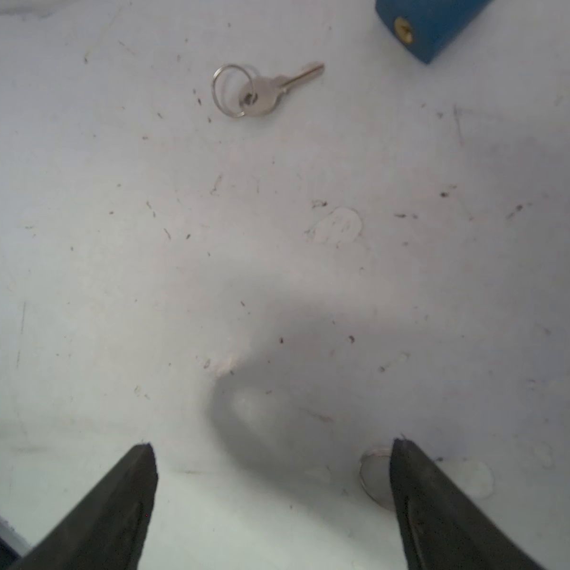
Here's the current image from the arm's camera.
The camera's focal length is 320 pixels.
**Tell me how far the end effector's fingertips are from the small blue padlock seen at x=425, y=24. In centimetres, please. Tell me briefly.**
12.7 centimeters away.

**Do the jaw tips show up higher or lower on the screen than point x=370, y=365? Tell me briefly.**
In the photo, the jaw tips appear lower than point x=370, y=365.

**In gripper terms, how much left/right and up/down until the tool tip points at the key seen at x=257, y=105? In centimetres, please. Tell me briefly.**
Adjust 0.2 centimeters left and 8.7 centimeters up.

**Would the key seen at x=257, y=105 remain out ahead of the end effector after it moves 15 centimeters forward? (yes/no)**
no

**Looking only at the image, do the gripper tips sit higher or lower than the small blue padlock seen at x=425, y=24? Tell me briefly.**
The gripper tips are lower in the image.

